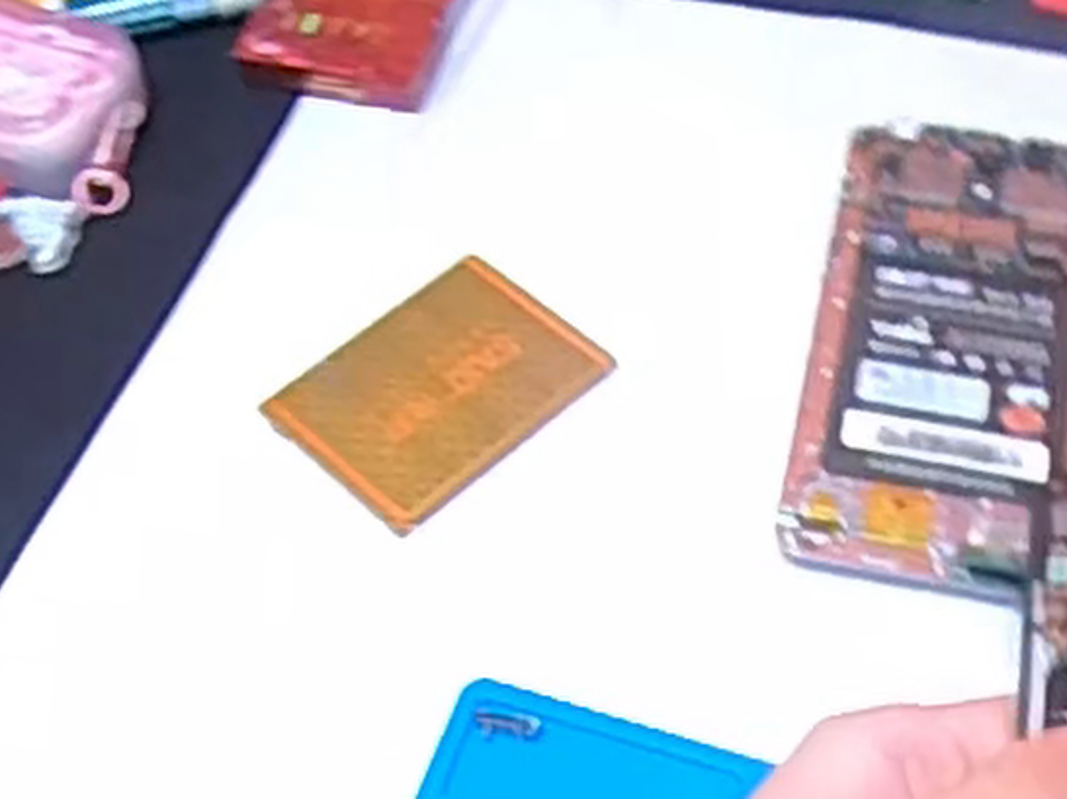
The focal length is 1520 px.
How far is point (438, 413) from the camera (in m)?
0.378
